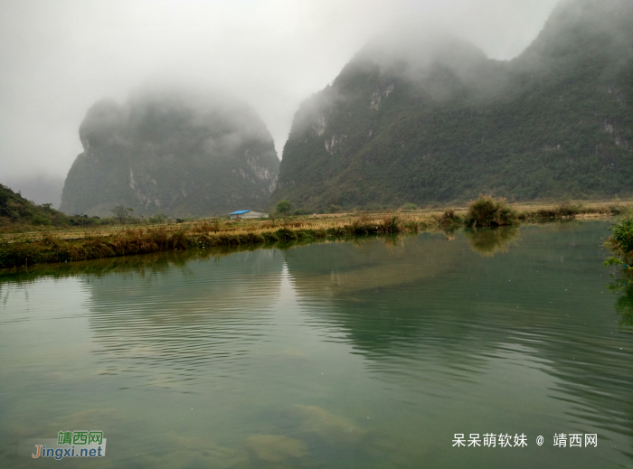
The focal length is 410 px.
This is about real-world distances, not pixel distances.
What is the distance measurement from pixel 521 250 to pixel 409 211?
6232cm

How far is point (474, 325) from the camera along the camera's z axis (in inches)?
257

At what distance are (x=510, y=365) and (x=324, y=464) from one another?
2.83 metres

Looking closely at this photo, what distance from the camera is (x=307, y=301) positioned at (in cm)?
903

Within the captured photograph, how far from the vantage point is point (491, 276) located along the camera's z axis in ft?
35.1

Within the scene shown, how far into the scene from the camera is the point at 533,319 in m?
6.70

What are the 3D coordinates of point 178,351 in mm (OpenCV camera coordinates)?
(-1964, 1661, 5898)

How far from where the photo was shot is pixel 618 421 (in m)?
3.52

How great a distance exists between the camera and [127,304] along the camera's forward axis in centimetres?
949

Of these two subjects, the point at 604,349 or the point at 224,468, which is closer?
the point at 224,468

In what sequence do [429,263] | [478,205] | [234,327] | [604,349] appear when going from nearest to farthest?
[604,349]
[234,327]
[429,263]
[478,205]

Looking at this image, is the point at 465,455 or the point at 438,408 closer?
the point at 465,455

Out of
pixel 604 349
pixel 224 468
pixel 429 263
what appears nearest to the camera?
pixel 224 468

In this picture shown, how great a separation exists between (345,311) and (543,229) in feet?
82.3

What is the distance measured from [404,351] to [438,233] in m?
25.8

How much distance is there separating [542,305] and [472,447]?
16.8ft

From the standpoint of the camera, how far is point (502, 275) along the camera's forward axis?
1091cm

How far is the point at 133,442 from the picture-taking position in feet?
11.7

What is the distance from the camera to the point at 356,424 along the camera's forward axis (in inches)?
146

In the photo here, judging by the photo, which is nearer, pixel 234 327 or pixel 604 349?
pixel 604 349

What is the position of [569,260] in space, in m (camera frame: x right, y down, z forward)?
(7.90, 0.82, 12.94)

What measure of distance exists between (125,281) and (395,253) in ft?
35.4

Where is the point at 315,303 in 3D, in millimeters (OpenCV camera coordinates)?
(-29, 1461, 8805)
